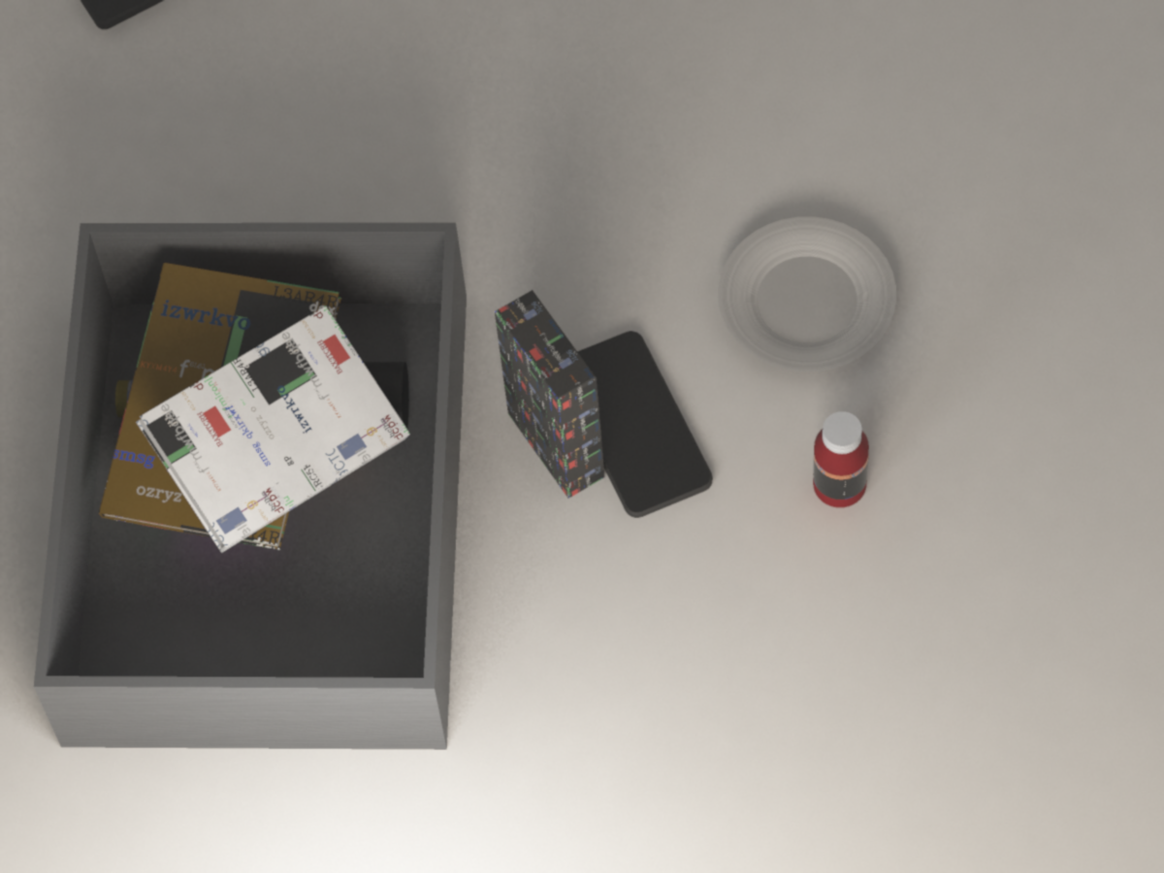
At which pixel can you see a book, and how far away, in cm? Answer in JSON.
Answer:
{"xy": [273, 429], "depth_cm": 280.5}

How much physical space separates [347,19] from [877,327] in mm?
544

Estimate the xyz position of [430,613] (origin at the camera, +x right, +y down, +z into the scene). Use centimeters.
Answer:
(-11.4, 13.3, 272.3)

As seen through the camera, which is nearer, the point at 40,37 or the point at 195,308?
the point at 195,308

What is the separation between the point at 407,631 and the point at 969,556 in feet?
1.460

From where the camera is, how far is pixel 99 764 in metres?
2.809

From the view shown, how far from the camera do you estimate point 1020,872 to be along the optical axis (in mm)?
2736

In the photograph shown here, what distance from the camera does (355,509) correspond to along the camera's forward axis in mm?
2896

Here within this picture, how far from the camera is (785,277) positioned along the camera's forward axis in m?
2.974

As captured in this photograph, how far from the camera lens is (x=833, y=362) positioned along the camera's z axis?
2925 millimetres

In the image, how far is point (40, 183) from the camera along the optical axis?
305.1cm

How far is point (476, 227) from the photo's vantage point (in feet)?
9.885

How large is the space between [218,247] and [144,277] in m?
0.083

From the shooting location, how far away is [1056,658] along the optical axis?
9.234 feet

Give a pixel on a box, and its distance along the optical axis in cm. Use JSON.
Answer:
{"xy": [550, 394], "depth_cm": 275.5}

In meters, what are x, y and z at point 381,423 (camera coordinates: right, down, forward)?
(-0.156, -0.010, 2.832)

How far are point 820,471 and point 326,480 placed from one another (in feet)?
1.264

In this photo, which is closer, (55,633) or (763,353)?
(55,633)
